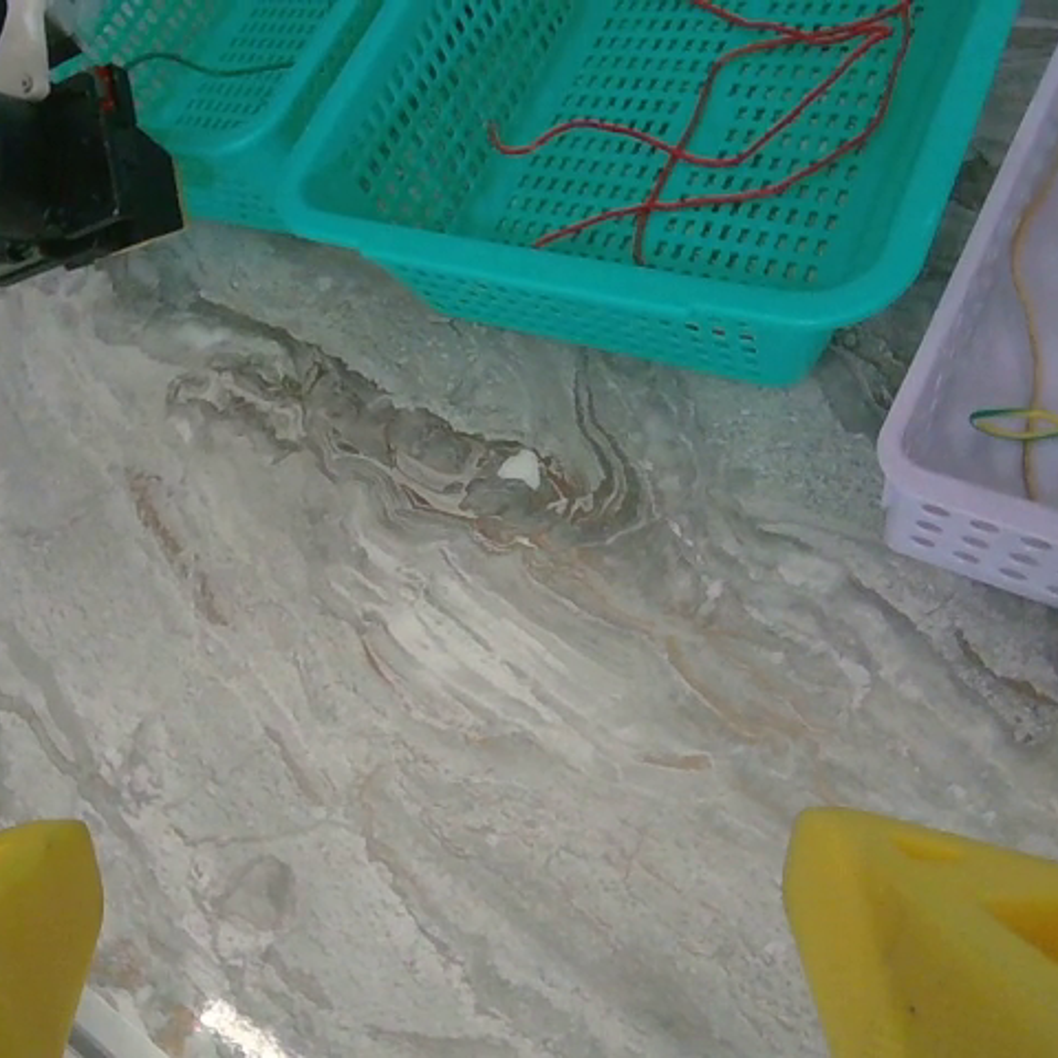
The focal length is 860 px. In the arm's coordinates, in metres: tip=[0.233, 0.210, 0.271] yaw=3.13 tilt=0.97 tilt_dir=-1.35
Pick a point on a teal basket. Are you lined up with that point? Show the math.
Teal basket: at (741, 292)
Spot straight below the gripper: (675, 940)
Error right in the image ≈ 0.061 m
Error up in the image ≈ 0.188 m
Image right, in the arm's axes = (cos(yaw), sin(yaw)) = (cos(3.13), sin(3.13)) = (-1.000, 0.012)
Image up, in the arm's axes = (-sin(yaw), cos(yaw)) = (-0.012, -1.000)
Move = error right * image right + error up * image up = 0.061 * (-1.000, 0.012) + 0.188 * (-0.012, -1.000) = (-0.063, -0.187) m
New position = tip + move = (0.233, 0.210) + (-0.063, -0.187) = (0.170, 0.023) m
Distance to move = sqrt((-0.063)^2 + (-0.187)^2) = 0.197 m
Lined up (within 0.02 m)? 0.197 >= 0.02, so no
